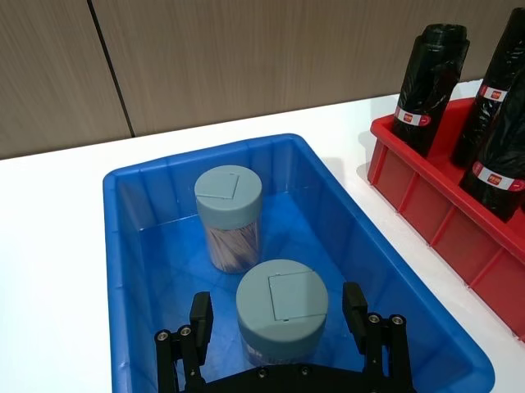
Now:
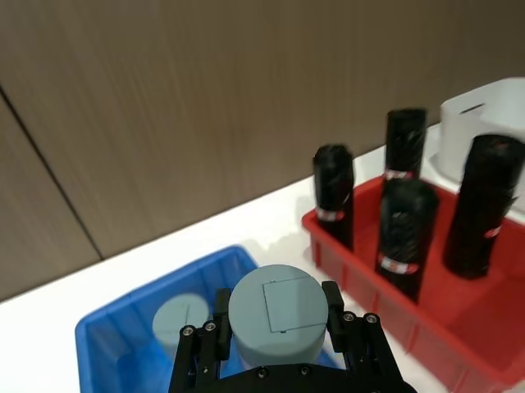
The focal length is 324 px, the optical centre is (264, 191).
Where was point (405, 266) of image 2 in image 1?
[510, 181]
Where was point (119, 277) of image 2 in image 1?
[150, 156]
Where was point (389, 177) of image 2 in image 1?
[485, 97]
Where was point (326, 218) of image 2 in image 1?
[408, 120]
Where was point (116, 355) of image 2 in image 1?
[140, 224]
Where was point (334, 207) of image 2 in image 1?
[422, 108]
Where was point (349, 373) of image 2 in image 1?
on the gripper
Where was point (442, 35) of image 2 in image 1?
out of view
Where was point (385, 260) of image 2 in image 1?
[483, 172]
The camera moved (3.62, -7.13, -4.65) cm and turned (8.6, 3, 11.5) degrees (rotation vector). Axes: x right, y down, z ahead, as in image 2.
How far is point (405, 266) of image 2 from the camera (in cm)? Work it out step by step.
Match in image 1: (510, 181)
Lens distortion: small
Corrected for the turn = (510, 181) rotated by (-8.6, -3, -11.5) degrees = (482, 184)
Shift in y = 184 - 266 = -82 px
Pixels from centre = 184 - 191 = -7 px
Depth = (focal length × move down - pixels from centre × move ahead) / shift = (324 × (-7.13) - (-7) × (-4.65)) / (-82) = (-2310.12 - 32.55) / (-82) = -2342.67 / (-82) = 28.6 cm
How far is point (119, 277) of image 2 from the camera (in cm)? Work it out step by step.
Match in image 1: (150, 156)
Lens distortion: small
Corrected for the turn = (150, 156) rotated by (-8.6, -3, -11.5) degrees = (131, 230)
Shift in y = 230 - 277 = -47 px
Pixels from centre = 230 - 191 = 39 px
Depth = (focal length × move down - pixels from centre × move ahead) / shift = (324 × (-7.13) - 39 × (-4.65)) / (-47) = (-2310.12 - (-181.35)) / (-47) = -2128.77 / (-47) = 45.3 cm
